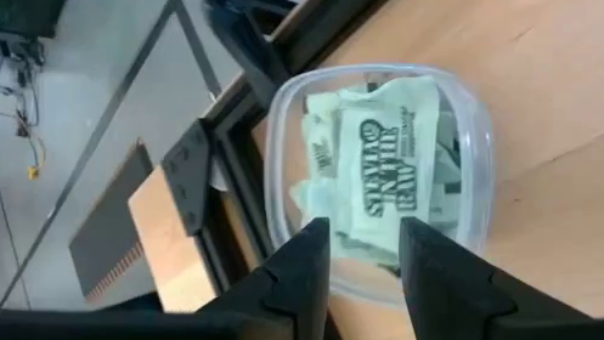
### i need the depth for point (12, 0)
roughly 2422 mm

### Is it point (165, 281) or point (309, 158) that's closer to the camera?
point (309, 158)

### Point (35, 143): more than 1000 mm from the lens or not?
yes

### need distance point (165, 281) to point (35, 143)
roughly 3363 mm

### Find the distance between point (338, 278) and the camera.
roughly 150 mm

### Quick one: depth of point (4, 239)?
roughly 3873 mm

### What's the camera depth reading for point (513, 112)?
roughly 153 mm

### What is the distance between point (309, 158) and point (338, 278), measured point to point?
roughly 47 mm

